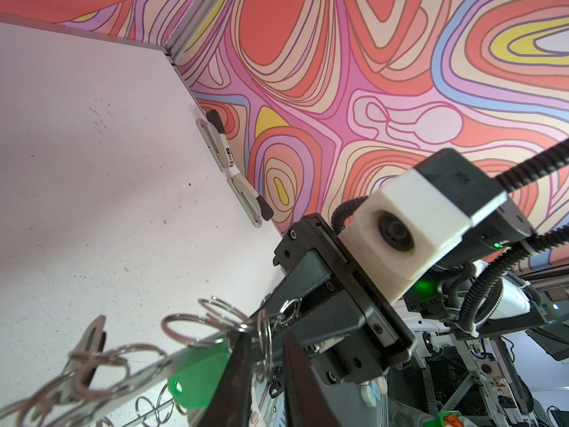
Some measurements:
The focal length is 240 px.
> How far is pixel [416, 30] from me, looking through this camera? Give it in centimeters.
Estimated at 53 centimeters.
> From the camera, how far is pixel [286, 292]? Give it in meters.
That's 0.14 meters.
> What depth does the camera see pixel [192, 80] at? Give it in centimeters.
Close to 73 centimeters.
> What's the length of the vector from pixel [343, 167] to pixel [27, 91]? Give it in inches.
They're about 26 inches apart.
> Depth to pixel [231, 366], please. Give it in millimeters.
74 millimeters.
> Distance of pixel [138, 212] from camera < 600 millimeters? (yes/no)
Yes
